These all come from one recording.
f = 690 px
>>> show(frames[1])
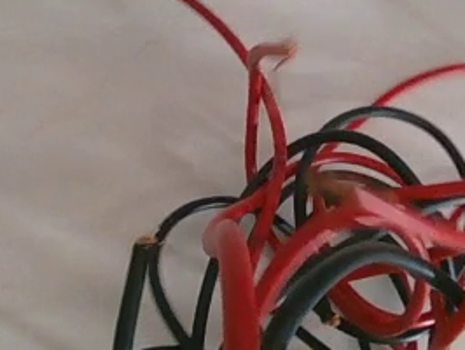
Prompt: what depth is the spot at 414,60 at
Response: The spot at 414,60 lies at roughly 24.4 cm from the camera.

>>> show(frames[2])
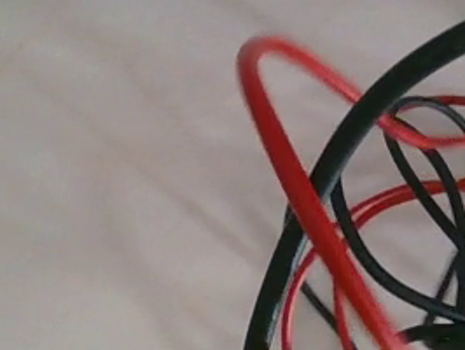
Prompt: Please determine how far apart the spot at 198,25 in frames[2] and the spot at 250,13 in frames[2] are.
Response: Taking depth into account, the spot at 198,25 in frames[2] and the spot at 250,13 in frames[2] are 2.0 cm apart.

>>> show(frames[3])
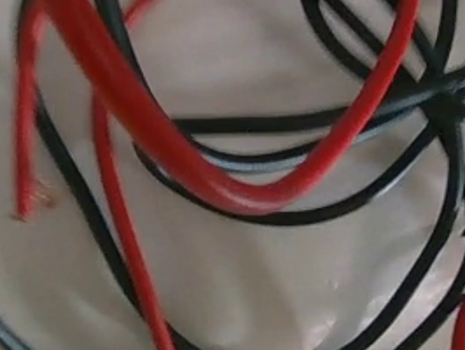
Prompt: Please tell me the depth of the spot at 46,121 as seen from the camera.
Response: The camera is separated from the spot at 46,121 by 12.8 cm.

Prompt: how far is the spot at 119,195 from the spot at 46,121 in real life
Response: Measured in 3D, the distance from the spot at 46,121 to the spot at 119,195 is 1.9 cm.

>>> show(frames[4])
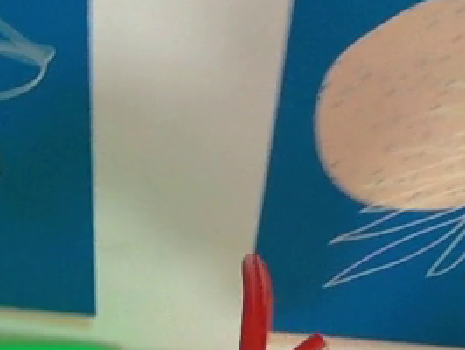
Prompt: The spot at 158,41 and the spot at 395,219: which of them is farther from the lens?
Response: Comparing the spot at 158,41 with the spot at 395,219, the object at greater depth is the spot at 395,219.

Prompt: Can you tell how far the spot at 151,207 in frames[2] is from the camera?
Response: Measured from the camera, the spot at 151,207 in frames[2] is 24.6 cm away.

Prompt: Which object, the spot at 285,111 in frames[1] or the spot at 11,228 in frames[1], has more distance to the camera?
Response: When the spot at 285,111 in frames[1] and the spot at 11,228 in frames[1] are compared by camera distance, the farther is the spot at 285,111 in frames[1].

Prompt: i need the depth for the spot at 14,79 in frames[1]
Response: Looking through the camera, the spot at 14,79 in frames[1] is about 19.9 cm away.

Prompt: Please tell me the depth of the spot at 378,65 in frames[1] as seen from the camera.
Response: The camera is separated from the spot at 378,65 in frames[1] by 23.8 cm.

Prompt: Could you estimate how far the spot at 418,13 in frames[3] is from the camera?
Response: The photo places the spot at 418,13 in frames[3] at a depth of 14.2 cm.

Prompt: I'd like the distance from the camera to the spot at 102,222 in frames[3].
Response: The camera sees the spot at 102,222 in frames[3] at a depth of 13.2 cm.

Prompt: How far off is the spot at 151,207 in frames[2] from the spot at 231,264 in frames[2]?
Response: Taking depth into account, the spot at 231,264 in frames[2] and the spot at 151,207 in frames[2] are 3.5 cm apart.

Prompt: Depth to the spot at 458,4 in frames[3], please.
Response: From where the picture was taken, the spot at 458,4 in frames[3] is about 14.5 cm away.

